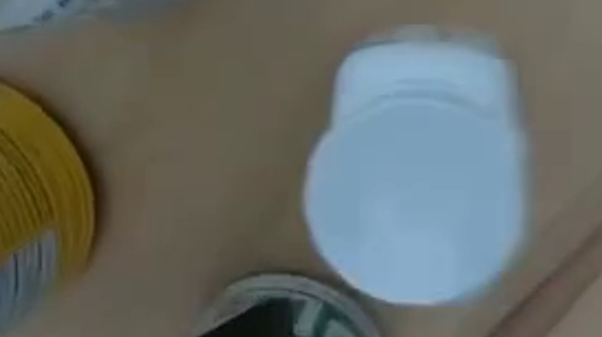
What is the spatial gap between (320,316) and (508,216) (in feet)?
0.30

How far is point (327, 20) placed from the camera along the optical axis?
0.20 metres

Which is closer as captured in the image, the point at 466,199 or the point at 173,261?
the point at 466,199

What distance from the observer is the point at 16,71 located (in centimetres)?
22.6

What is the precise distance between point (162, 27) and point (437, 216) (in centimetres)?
11.8

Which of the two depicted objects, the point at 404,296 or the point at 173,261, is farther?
the point at 173,261

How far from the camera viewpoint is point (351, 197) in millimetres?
127

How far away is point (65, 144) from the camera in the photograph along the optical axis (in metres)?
0.22

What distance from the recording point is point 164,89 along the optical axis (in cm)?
21.9

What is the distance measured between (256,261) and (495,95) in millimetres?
113

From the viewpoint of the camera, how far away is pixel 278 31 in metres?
0.21

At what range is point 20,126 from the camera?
0.686 ft

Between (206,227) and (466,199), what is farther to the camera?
(206,227)

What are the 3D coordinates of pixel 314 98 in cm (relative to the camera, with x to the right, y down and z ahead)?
(0.5, -2.0, 21.0)

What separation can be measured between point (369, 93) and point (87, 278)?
0.466 feet

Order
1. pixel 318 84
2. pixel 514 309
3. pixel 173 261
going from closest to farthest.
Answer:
pixel 318 84 < pixel 173 261 < pixel 514 309

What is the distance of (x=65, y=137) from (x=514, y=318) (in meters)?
0.17

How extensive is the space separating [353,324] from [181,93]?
8.4 centimetres

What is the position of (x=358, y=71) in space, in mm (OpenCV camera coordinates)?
(12, -19, 143)

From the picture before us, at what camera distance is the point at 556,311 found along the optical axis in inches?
10.19

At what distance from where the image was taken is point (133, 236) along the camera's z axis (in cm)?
23.4

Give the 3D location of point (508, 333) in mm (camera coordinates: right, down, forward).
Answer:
(80, 64, 265)

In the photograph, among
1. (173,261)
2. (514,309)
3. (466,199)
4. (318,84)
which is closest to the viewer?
(466,199)
